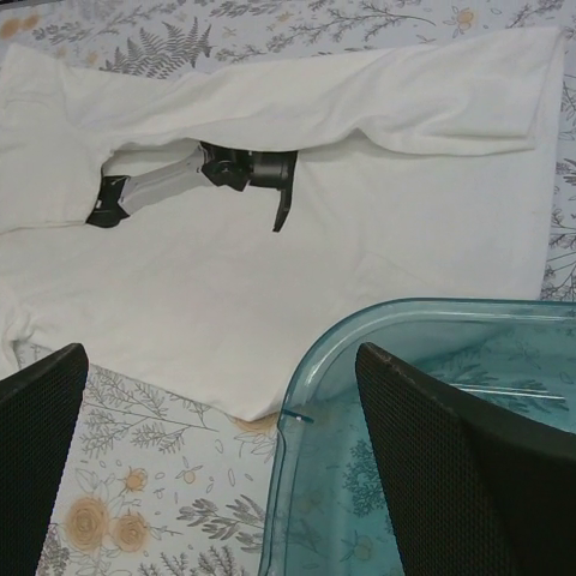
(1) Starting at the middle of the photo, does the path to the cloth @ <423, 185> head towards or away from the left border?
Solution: away from
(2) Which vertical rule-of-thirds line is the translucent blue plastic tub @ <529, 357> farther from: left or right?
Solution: left
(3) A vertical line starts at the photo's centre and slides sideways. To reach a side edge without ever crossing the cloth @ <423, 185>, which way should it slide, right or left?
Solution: left
